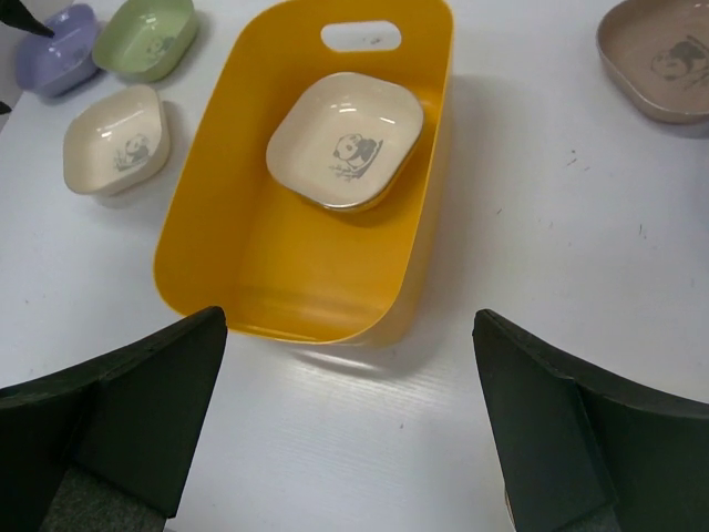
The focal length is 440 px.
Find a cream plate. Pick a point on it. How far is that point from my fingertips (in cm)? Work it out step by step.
Where the fingertips would meet: pixel (347, 318), depth ≈ 14.9 cm
Cream plate: pixel (348, 133), depth ≈ 45.5 cm
Ahead = object depth − fingertip depth = 45.5 − 14.9 = 30.6 cm
Right of the fingertips ≈ -1.1 cm
Down from the fingertips ≈ -15.4 cm
Straight-line distance = √(ahead² + right² + down²) = √(30.6² + (-1.1)² + (-15.4)²) = 34.3 cm
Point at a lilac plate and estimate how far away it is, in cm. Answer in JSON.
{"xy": [52, 65], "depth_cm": 67.7}
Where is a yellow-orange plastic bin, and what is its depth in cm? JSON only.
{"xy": [296, 270], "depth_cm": 43.5}
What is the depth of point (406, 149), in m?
0.410
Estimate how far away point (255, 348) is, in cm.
42.0
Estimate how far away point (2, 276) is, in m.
0.551
